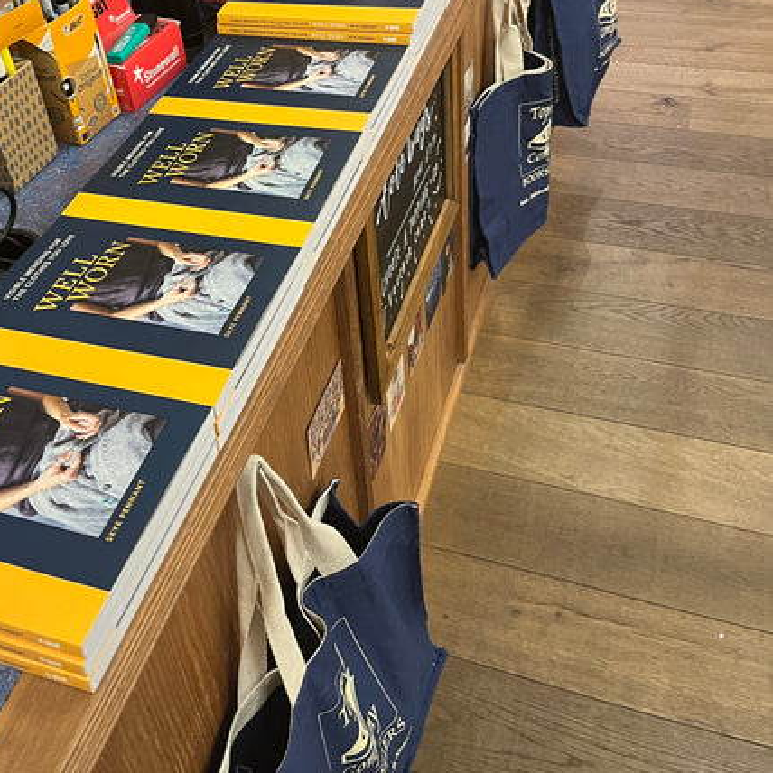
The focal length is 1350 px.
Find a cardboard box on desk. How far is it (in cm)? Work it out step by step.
Location: (62, 65)
Edges: (24, 4), (100, 129)
Apparent size = √((100 - 24)² + (129 - 4)²) = 146 px
Actual size ≈ 14.1 cm
Depth = focal length × actual size / apparent size = 1350 × 14.1 / 146 = 130.4 cm
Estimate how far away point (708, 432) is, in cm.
201.4
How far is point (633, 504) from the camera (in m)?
1.922
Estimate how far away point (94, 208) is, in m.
1.190
